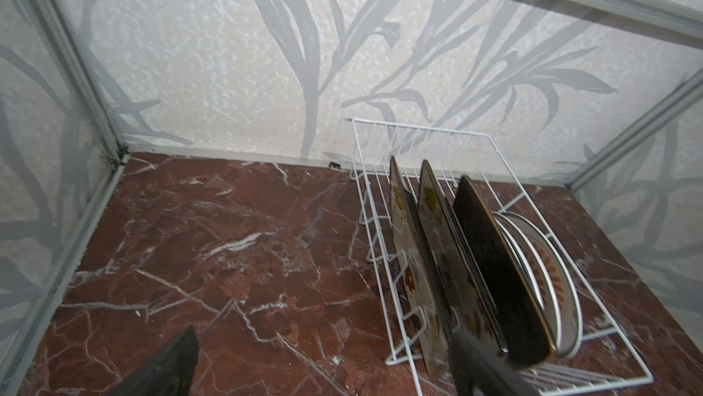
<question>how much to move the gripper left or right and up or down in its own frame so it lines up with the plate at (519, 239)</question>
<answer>right 25.8 centimetres and down 11.5 centimetres</answer>
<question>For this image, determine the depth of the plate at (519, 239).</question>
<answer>34.2 centimetres</answer>
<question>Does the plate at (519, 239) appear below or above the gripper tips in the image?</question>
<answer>above</answer>
